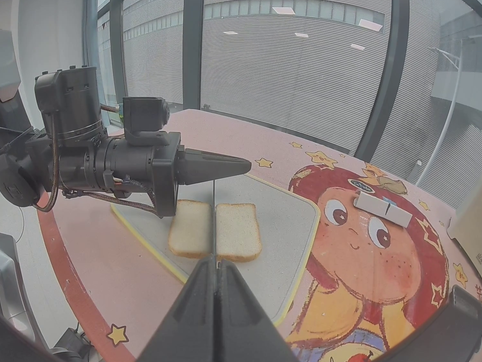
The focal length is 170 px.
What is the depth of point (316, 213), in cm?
21.9
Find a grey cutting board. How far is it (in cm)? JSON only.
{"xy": [288, 219], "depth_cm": 21.1}
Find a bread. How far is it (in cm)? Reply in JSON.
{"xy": [238, 240], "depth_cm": 17.3}
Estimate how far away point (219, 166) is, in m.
0.171
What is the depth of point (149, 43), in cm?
150.6
